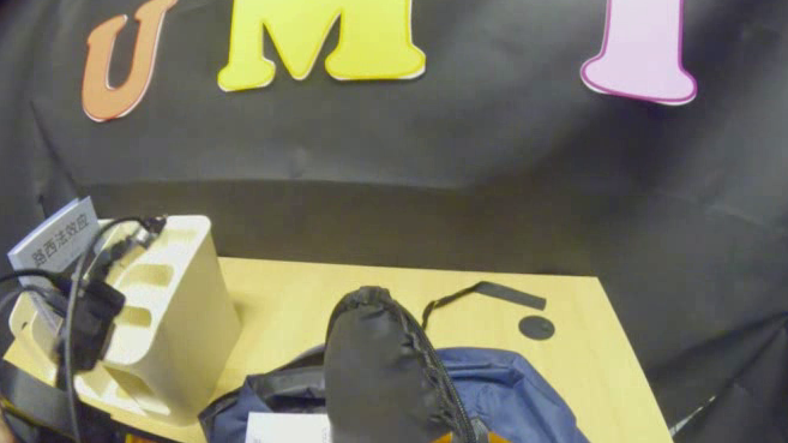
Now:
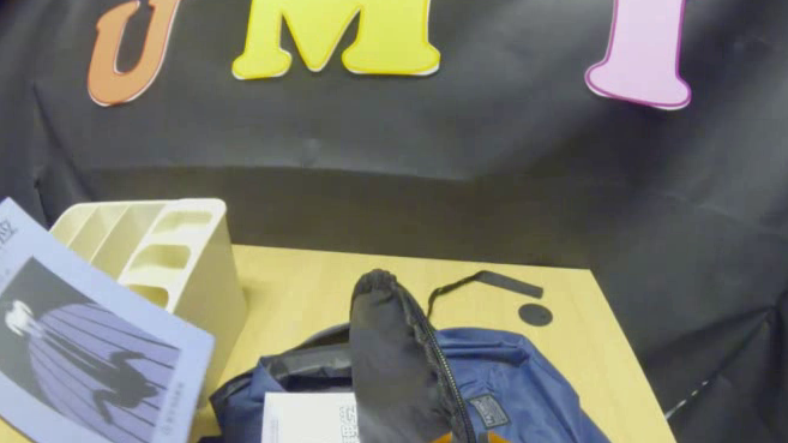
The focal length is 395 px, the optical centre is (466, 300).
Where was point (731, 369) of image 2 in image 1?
[746, 378]
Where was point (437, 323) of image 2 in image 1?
[432, 337]
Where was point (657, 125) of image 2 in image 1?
[662, 122]
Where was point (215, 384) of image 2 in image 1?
[204, 402]
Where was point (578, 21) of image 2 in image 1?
[570, 13]
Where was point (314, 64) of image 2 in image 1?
[298, 72]
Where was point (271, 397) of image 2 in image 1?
[255, 418]
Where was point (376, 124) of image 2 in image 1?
[363, 131]
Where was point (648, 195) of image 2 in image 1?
[655, 197]
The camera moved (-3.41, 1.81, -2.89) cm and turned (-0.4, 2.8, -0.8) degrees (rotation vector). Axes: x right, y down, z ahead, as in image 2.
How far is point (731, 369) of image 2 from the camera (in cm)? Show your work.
Match in image 1: (746, 378)
Lens distortion: too large to triangulate
Depth by eye ≈ 77.6 cm
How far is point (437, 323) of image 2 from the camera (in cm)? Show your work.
Match in image 1: (432, 337)
Lens distortion: small
Without the rotation = (432, 337) rotated by (0.4, -2.8, 0.8) degrees = (412, 334)
Parallax in x = 412 - 437 = -25 px
Pixels from centre = 412 - 466 = -54 px
Depth = (focal length * move right - pixels from centre * move ahead) / parallax = (395 * (-3.41) - (-54) * (-2.89)) / (-25) = (-1346.95 - 156.06) / (-25) = -1503.01 / (-25) = 60.1 cm
